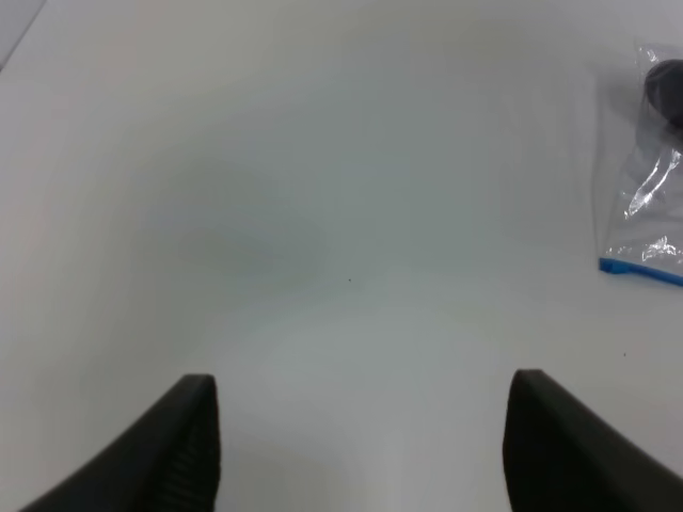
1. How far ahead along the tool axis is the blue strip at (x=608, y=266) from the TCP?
Something like 297 millimetres.
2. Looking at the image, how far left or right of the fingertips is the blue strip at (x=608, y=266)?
Probably 173 millimetres right.
